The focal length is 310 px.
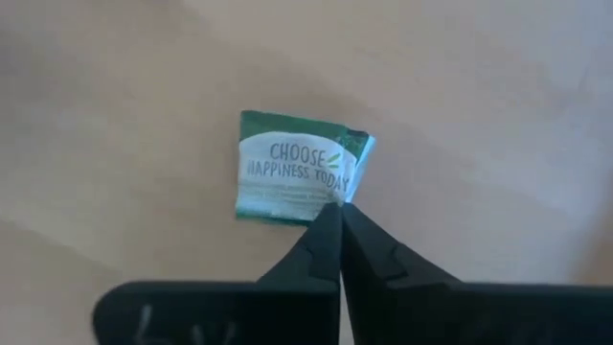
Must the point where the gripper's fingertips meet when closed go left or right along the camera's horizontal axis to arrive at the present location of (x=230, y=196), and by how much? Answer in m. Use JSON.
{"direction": "left", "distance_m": 0.039}

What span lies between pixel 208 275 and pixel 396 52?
11.1 cm

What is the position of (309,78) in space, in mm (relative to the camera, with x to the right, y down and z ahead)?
(1, -35, 117)

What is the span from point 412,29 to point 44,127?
0.462ft

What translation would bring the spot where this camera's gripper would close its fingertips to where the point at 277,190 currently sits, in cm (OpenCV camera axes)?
(-2.1, -1.1, 0.1)

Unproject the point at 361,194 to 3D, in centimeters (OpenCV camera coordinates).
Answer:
(2.1, 0.9, 11.9)

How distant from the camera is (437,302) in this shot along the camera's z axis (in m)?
0.039

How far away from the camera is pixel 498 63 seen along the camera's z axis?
124 millimetres

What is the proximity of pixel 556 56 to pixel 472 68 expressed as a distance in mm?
37

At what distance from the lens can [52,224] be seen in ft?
0.356

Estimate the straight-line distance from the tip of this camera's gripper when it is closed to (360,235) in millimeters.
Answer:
32

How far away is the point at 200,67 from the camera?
11.3 cm

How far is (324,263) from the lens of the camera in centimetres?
6.3

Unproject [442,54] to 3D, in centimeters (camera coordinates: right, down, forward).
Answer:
(5.3, -4.6, 12.2)

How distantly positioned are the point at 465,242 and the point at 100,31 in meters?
0.159

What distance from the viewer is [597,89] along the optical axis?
5.03 inches

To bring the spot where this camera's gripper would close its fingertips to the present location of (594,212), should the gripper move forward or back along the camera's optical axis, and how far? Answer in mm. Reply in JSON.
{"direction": "forward", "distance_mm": 19}

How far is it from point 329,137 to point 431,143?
43 mm

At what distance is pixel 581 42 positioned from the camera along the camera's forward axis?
127 millimetres

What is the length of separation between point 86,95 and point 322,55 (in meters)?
0.087

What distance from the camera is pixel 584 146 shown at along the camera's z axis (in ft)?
0.418

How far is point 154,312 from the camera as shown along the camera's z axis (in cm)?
3.3
